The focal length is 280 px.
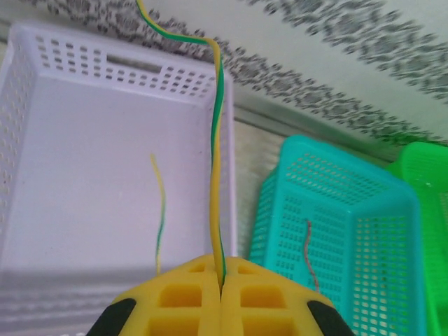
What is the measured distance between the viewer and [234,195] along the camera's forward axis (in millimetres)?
334

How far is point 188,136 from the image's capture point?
41.8 centimetres

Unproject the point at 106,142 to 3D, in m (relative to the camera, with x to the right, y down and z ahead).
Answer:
(-0.152, -0.037, 0.368)

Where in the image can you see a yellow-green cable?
(215, 168)

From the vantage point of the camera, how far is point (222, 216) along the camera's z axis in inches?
13.55

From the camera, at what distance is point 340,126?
0.521 m

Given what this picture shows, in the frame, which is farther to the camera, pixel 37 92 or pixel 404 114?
pixel 404 114

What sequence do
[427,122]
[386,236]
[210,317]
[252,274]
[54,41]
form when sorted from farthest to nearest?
1. [427,122]
2. [386,236]
3. [54,41]
4. [252,274]
5. [210,317]

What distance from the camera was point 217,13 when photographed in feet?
1.065

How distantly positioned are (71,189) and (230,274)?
0.320m

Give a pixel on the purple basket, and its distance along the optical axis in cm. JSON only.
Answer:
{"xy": [42, 140], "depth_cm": 33.9}

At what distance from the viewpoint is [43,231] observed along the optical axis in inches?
12.42

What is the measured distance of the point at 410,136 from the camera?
519mm

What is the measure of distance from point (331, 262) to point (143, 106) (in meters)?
0.393

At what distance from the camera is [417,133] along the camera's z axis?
0.506 m

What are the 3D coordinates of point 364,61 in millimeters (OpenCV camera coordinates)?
(194, -145, 365)

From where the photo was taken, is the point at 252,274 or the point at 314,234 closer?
the point at 252,274

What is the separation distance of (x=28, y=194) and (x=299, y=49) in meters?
0.381

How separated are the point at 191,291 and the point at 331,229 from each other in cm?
46.1
